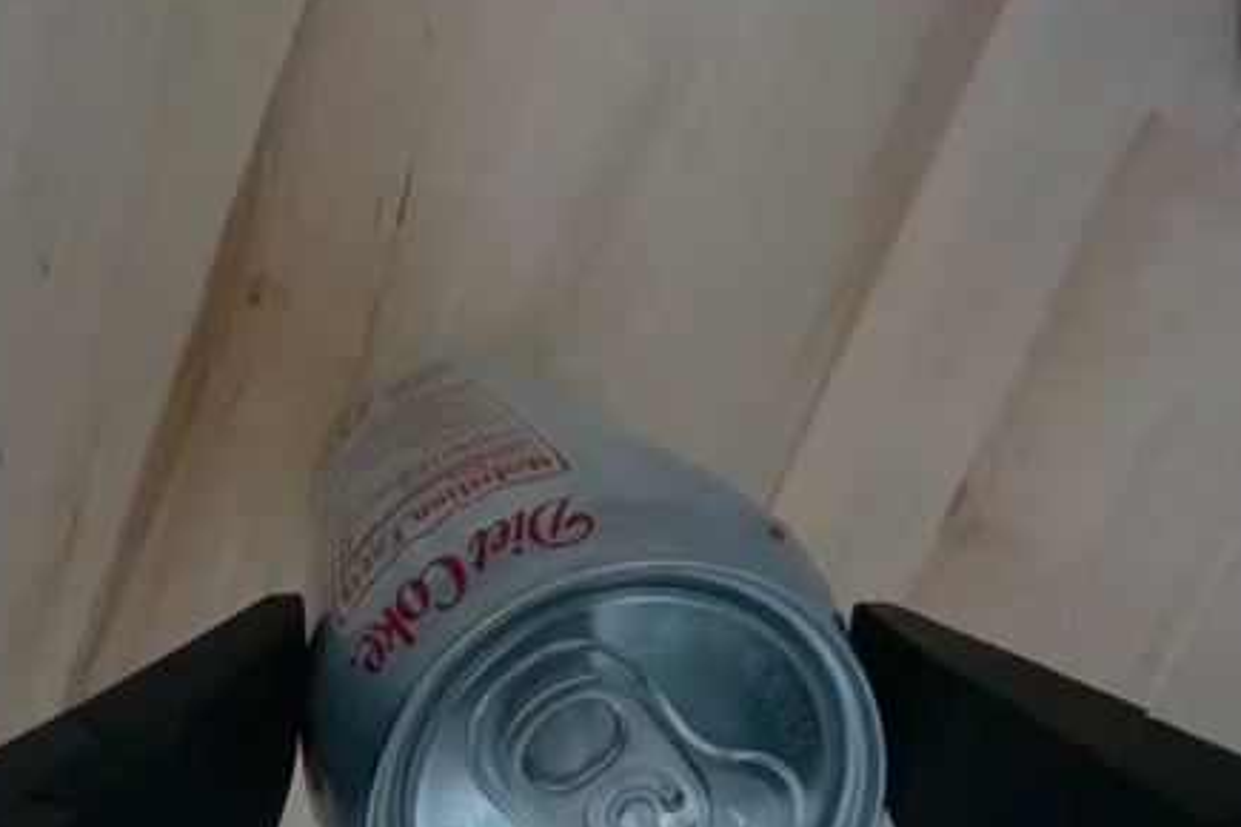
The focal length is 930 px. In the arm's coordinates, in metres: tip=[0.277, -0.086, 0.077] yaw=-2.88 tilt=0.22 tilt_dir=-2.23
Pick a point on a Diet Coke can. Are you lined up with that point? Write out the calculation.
Diet Coke can: at (580, 725)
Where the gripper would land: (601, 651)
Offset right in the image ~ -0.007 m
Offset up in the image ~ 0.001 m
Image right, in the arm's axes = (cos(yaw), sin(yaw)) = (cos(-2.88), sin(-2.88)) = (-0.966, -0.259)
Image up, in the arm's axes = (-sin(yaw), cos(yaw)) = (0.259, -0.966)
Move = offset right * image right + offset up * image up = -0.007 * (-0.966, -0.259) + 0.001 * (0.259, -0.966) = (0.007, 0.001) m
Target = tip + move = (0.277, -0.086) + (0.007, 0.001) = (0.284, -0.085) m
Length of the move = sqrt(0.007**2 + 0.001**2) = 0.007 m
Lined up (within 0.02 m)? 0.007 < 0.02, so yes
